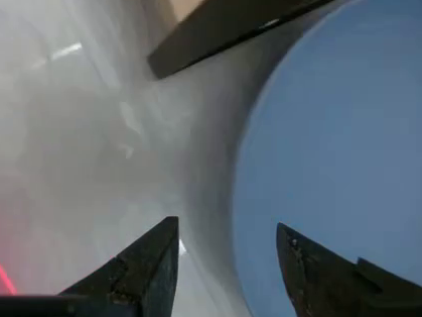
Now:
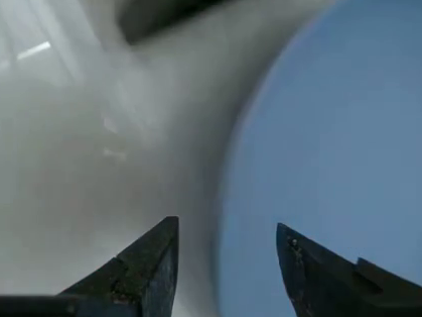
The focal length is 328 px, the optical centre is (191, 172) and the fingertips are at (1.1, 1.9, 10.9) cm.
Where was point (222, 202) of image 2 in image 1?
[231, 196]
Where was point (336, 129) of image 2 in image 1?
[332, 129]
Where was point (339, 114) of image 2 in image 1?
[334, 116]
